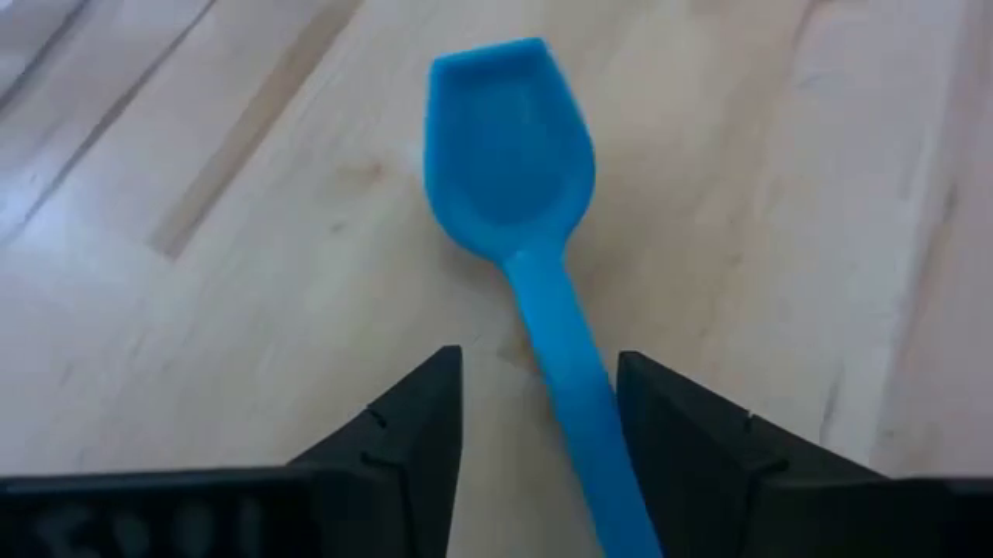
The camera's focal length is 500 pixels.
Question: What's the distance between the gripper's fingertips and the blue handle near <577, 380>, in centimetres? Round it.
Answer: about 1cm

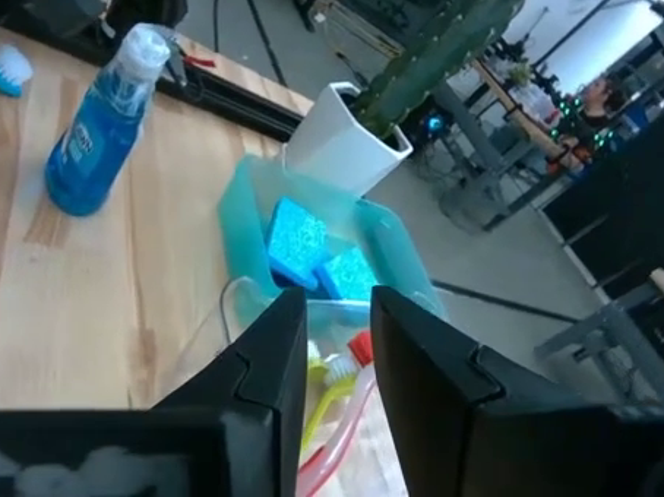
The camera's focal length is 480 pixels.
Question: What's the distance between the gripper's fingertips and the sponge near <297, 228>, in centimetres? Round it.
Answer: about 40cm

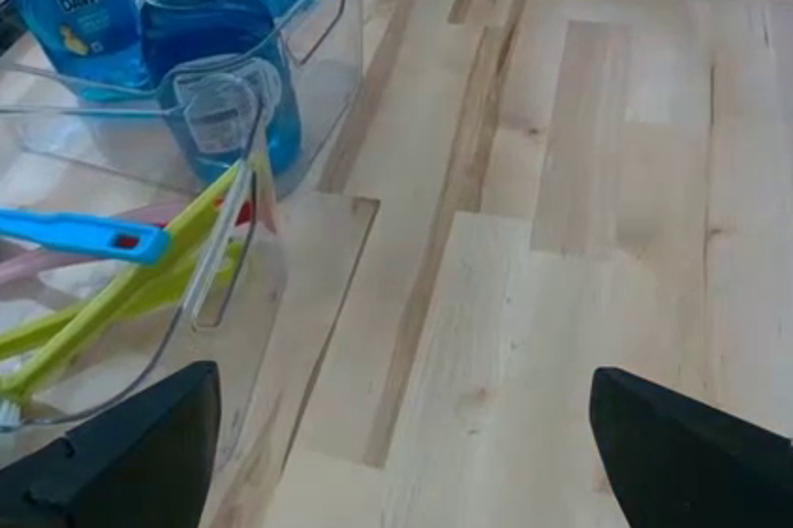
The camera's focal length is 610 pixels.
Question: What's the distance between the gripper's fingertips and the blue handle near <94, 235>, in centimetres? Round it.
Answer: about 23cm

